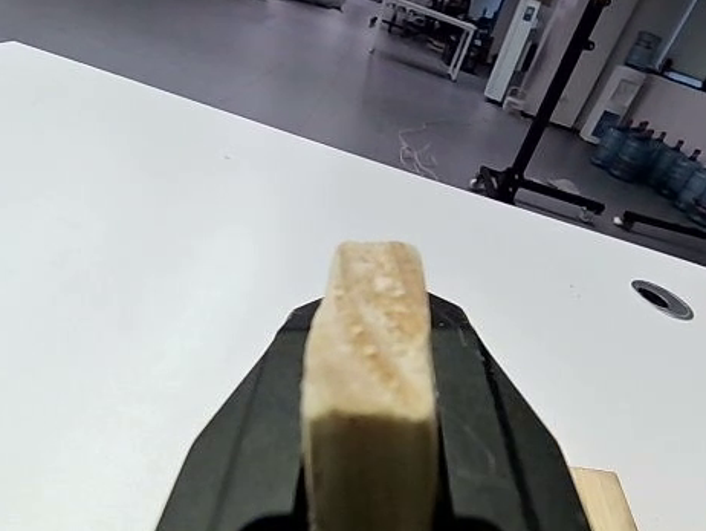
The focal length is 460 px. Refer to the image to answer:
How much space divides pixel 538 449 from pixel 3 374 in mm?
217

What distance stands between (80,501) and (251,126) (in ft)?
1.327

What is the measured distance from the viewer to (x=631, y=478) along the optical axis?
0.769 feet

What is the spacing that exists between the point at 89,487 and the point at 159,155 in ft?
0.938

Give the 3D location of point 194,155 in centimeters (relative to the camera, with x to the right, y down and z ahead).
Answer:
(-13.5, -9.4, 40.9)

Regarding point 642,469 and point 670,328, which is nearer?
point 642,469

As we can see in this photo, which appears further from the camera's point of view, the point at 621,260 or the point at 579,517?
the point at 621,260

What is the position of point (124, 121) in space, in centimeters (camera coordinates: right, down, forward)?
(-20.0, -12.6, 42.5)

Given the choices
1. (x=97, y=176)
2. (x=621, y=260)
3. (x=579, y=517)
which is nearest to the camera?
(x=579, y=517)

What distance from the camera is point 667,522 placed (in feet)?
0.709

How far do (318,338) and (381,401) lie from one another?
0.52 inches

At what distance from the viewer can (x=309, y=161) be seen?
0.468 metres

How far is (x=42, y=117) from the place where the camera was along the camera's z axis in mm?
392

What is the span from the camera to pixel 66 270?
0.841ft

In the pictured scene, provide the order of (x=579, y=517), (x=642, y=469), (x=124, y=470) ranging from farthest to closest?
(x=642, y=469) → (x=124, y=470) → (x=579, y=517)

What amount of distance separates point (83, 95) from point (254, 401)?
0.480 meters

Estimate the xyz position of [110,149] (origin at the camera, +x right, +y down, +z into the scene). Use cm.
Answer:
(-18.8, -9.1, 37.8)

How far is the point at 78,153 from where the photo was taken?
36.1 centimetres

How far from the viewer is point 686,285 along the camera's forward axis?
47.0 cm

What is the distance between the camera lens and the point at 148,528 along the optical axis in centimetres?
16.3

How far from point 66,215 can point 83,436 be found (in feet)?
0.534

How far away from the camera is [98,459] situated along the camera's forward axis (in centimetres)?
17.9

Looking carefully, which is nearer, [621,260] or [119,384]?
[119,384]
